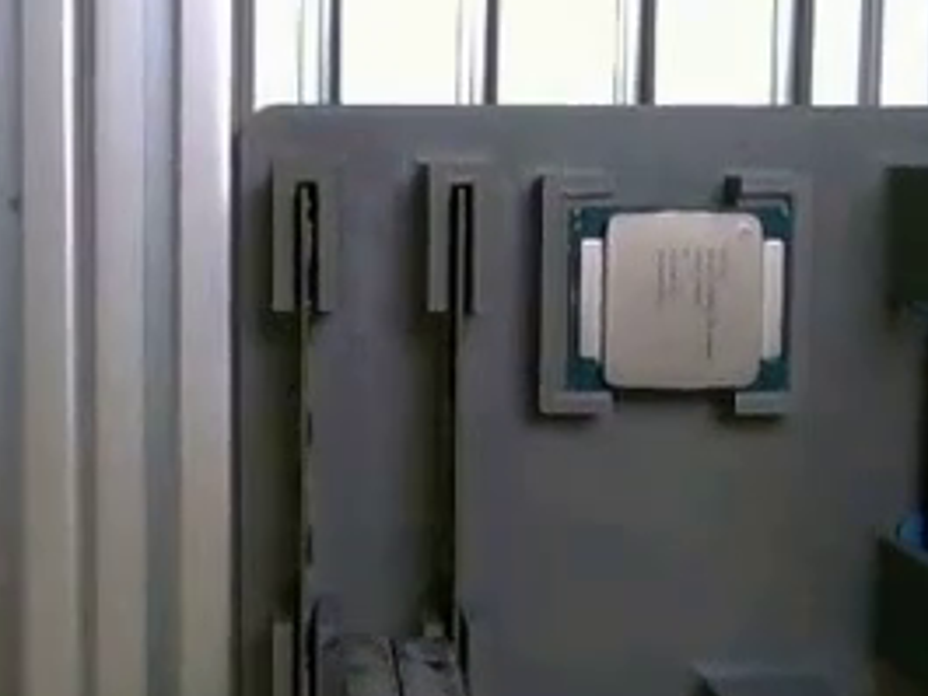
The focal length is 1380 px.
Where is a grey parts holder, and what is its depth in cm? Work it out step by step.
Location: (611, 547)
Edge pixels: (239, 461), (922, 461)
Size in the image = 922 − 239 = 683 px
True size ≈ 17.3 cm
Distance = focal length × true size / size in the image = 1380 × 17.3 / 683 = 35.0 cm
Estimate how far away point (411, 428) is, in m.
0.35
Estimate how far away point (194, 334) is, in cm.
35.4
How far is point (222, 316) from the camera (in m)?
0.35
